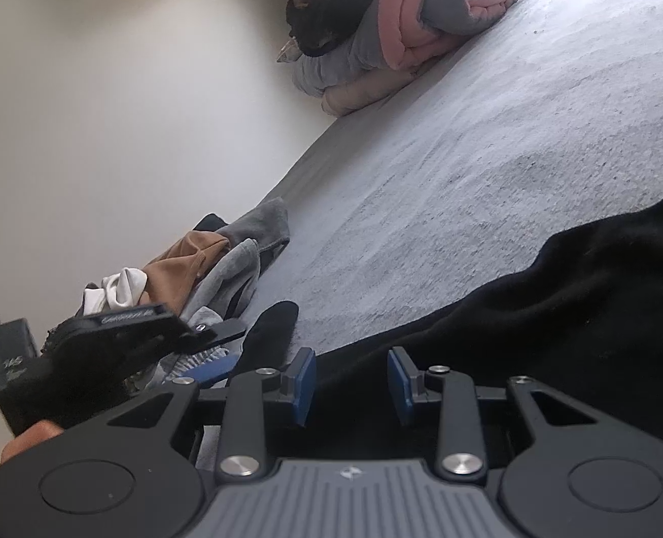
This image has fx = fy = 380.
how far behind the spot at pixel (156, 440), depth-wise, is the spot at pixel (357, 254), in centimeters? Roughly is fine.
31 cm

By how much does the camera's distance to the spot at pixel (225, 197) exceed its distance to the spot at pixel (655, 145), in centimeters? Roughly is fine.
152 cm

From the camera's point of view, is the spot at pixel (67, 129) or the spot at pixel (657, 185) farther away?
The spot at pixel (67, 129)

How far is the spot at pixel (657, 185) away from the spot at pixel (655, 145), in centimeters? Roughly is fine.
4 cm

The spot at pixel (507, 354) — depth, in centimeters? Roughly is fine.
13 cm

If I drew a straight line from the spot at pixel (225, 197) to the spot at pixel (507, 354), how long would it be, in centimeters? Roughly is fine.
168 cm

